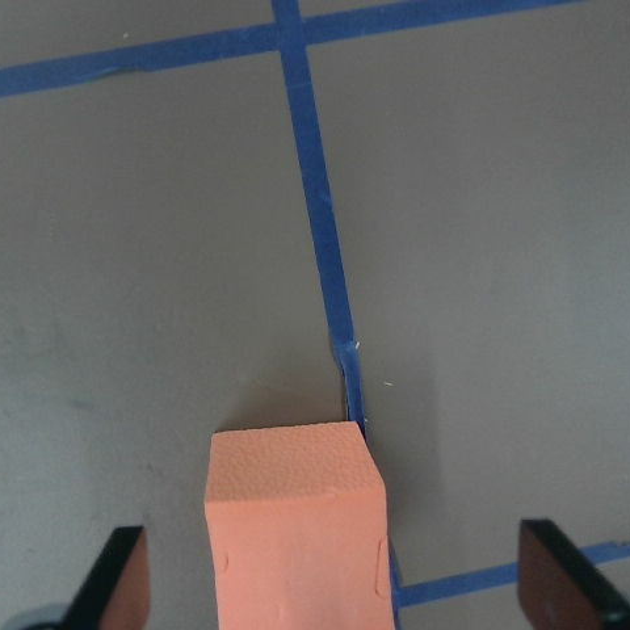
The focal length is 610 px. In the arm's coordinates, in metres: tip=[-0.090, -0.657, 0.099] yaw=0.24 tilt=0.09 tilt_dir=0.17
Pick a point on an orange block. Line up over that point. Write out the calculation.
Orange block: pixel (294, 492)
Where the gripper would land: (310, 480)
Error right in the picture ≈ -0.006 m
Error up in the picture ≈ -0.002 m
Picture right, in the arm's axes = (cos(yaw), sin(yaw)) = (cos(0.24), sin(0.24)) = (0.971, 0.238)
Picture up, in the arm's axes = (-sin(yaw), cos(yaw)) = (-0.238, 0.971)
Move = error right × picture right + error up × picture up = -0.006 × (0.971, 0.238) + (-0.002) × (-0.238, 0.971) = (-0.005, -0.003) m
Target = tip + move = (-0.090, -0.657) + (-0.005, -0.003) = (-0.095, -0.660) m
Distance to move = √((-0.005)² + (-0.003)²) = 0.006 m
Lined up before moving (within 0.02 m)? 0.006 < 0.02, so yes
